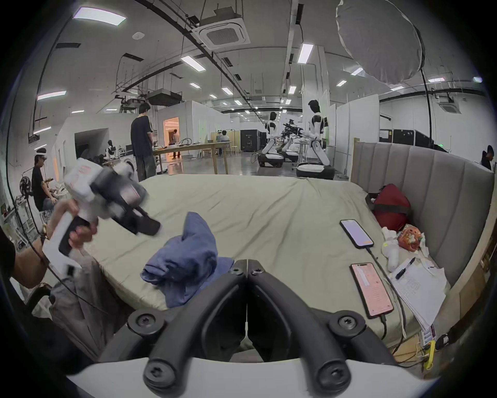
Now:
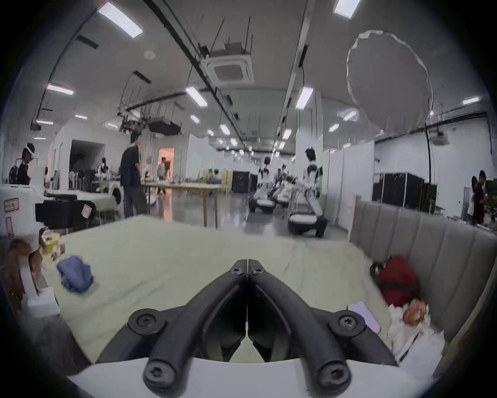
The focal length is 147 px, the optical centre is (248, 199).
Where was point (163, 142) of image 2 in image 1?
[166, 113]
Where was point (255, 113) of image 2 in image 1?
[256, 72]
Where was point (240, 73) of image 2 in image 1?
[235, 35]
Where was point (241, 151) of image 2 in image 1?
[246, 111]
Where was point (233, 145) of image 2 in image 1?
[238, 105]
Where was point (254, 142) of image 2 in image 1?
[259, 100]
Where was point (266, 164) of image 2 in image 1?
[273, 119]
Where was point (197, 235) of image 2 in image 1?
[208, 180]
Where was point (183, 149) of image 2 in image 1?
[187, 117]
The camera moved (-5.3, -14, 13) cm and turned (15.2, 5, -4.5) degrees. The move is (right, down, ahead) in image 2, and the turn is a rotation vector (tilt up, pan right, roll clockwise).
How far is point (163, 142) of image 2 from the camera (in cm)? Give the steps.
Match in image 1: (166, 113)
Lens distortion: too large to triangulate
Depth by eye ≈ 681.6 cm
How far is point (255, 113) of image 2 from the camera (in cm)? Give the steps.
Match in image 1: (256, 72)
Lens distortion: too large to triangulate
Depth by eye ≈ 768.4 cm
